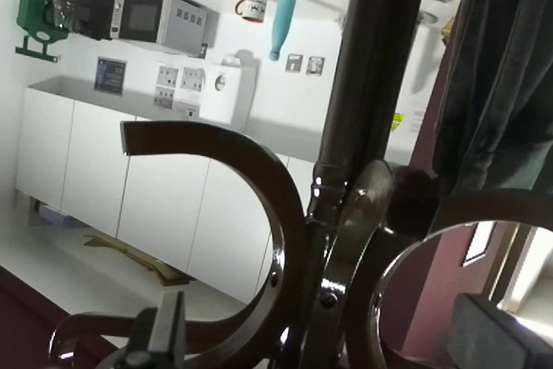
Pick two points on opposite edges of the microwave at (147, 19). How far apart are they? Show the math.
Actual span ≈ 51.5 cm
Edges: (112, 15), (205, 28)
Span in pixels = √((205 - 112)² + (28 - 15)²) = 94 px
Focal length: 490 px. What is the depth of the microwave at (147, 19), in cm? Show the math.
Distance from the camera = focal length × actual span / span in pixels = 490 × 51.5 / 94 = 268.5 cm
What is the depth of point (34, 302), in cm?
294.6
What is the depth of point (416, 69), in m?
2.096
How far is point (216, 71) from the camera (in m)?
2.626
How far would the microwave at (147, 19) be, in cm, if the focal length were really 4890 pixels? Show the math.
Distance from the camera = focal length × actual span / span in pixels = 4890 × 51.5 / 94 = 2679.1 cm
